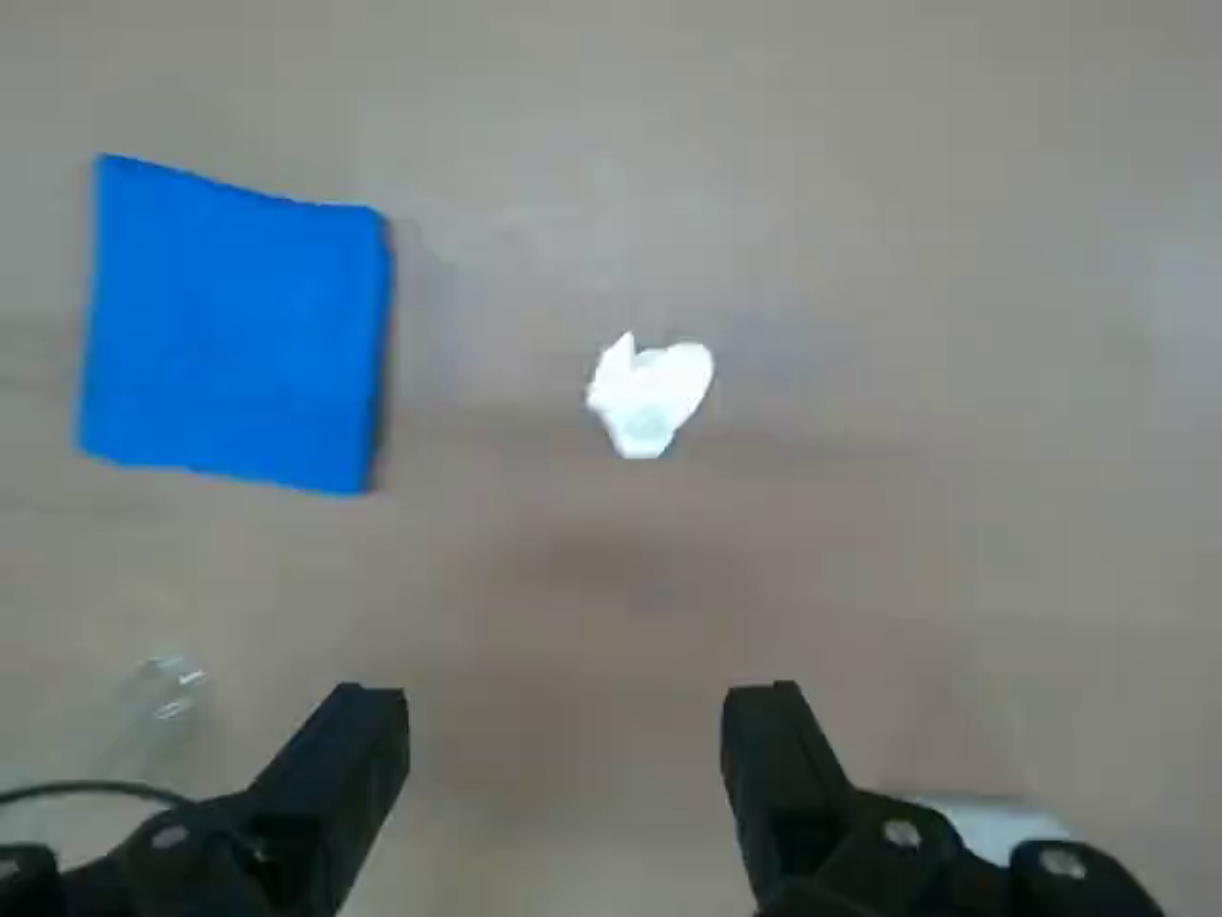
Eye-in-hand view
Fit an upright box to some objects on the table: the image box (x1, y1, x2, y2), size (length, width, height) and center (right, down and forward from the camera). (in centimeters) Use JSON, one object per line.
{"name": "blue cloth", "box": [78, 155, 393, 493], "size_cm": [18.7, 18.5, 2.4], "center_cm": [-24.0, -8.0, 48.2]}

